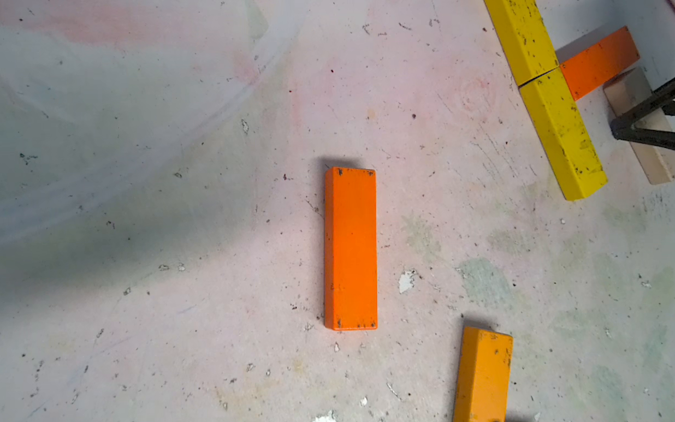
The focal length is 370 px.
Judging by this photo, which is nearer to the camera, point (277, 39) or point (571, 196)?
point (277, 39)

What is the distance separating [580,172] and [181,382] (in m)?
0.299

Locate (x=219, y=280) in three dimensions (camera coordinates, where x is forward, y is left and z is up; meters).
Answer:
(0.197, 0.066, -0.036)

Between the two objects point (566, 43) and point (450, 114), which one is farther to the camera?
point (566, 43)

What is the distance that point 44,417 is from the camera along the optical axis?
16.0cm

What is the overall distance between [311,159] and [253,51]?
0.070 meters

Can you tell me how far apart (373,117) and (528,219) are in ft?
0.448

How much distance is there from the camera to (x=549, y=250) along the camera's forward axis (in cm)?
28.8

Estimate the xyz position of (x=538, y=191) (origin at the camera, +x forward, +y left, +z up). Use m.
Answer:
(0.290, -0.147, 0.012)

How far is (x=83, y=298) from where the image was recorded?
172 mm

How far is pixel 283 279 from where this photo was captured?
210mm

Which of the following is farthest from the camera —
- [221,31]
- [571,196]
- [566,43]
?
[566,43]

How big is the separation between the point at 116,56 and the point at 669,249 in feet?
1.434

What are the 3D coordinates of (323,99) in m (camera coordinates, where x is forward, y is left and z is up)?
(0.232, 0.010, 0.064)

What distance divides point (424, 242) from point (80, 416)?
212 mm

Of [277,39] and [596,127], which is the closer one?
[277,39]

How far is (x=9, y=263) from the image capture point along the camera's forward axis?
0.531ft

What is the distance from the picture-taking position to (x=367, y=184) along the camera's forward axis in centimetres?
22.1

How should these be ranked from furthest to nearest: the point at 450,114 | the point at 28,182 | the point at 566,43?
the point at 566,43 → the point at 450,114 → the point at 28,182

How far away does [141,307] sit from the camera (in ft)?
0.594

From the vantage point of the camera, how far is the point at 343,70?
0.239 meters

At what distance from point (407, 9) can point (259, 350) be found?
0.757 feet

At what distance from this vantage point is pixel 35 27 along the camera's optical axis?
177 millimetres
